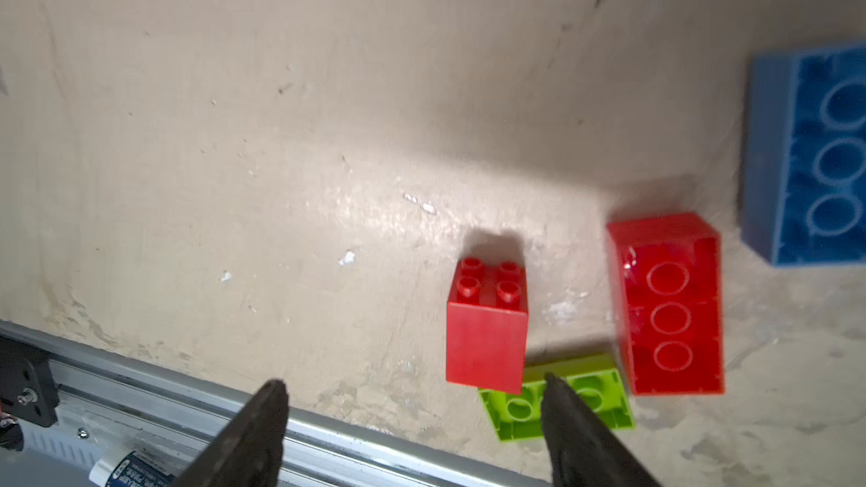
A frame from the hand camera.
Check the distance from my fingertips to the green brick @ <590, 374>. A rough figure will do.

About 10 cm.

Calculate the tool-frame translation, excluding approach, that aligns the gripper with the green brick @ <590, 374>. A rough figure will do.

Right 8 cm, down 5 cm.

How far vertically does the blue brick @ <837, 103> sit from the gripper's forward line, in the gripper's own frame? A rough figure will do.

Up 6 cm.

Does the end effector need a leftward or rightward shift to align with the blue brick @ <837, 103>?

Right.

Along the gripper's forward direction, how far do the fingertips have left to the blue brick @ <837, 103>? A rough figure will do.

About 5 cm.

